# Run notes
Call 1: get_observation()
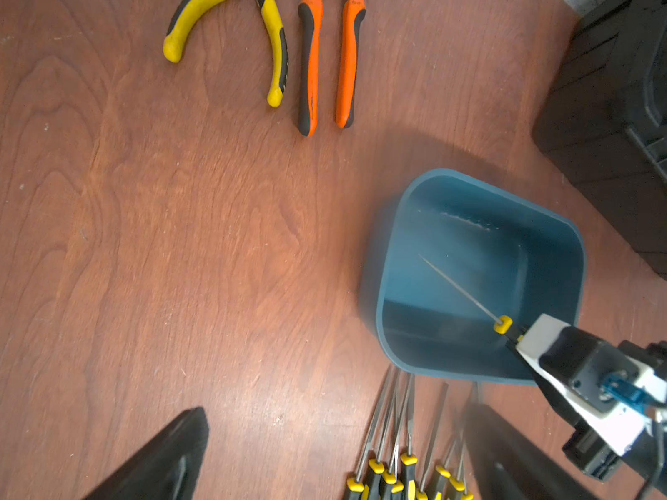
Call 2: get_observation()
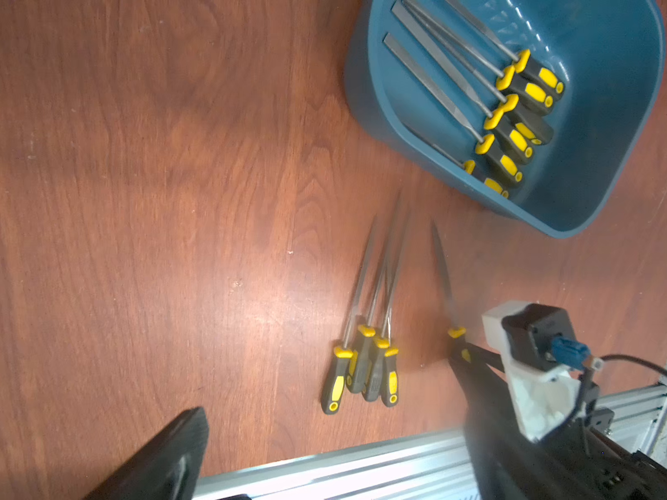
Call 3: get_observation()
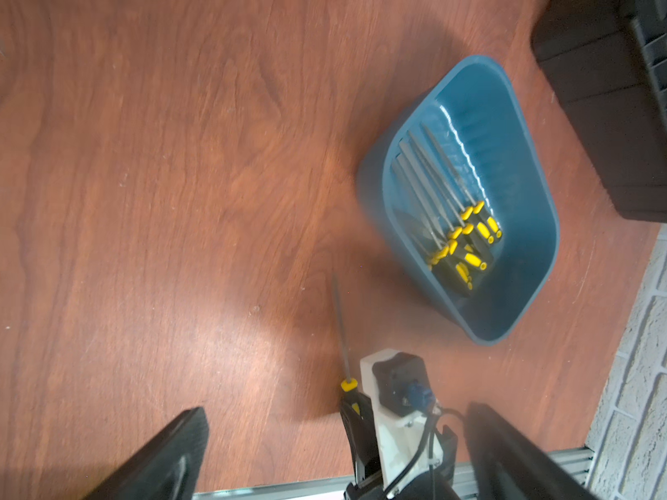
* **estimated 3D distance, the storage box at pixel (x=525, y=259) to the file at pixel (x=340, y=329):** 23.5 cm
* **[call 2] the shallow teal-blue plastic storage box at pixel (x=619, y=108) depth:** 23.0 cm
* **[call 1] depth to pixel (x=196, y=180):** 23.9 cm
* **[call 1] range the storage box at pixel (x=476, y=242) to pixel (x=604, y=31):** 27.8 cm
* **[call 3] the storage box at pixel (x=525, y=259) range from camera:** 33.0 cm
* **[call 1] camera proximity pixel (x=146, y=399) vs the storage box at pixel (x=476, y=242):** pixel (x=146, y=399)
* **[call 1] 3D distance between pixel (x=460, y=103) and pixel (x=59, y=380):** 44.7 cm
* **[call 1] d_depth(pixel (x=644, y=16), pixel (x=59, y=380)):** 7.0 cm
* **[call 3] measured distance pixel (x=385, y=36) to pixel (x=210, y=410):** 35.7 cm
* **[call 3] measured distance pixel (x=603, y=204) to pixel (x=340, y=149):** 51.3 cm
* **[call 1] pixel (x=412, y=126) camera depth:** 30.5 cm
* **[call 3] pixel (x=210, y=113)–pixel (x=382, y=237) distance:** 18.5 cm
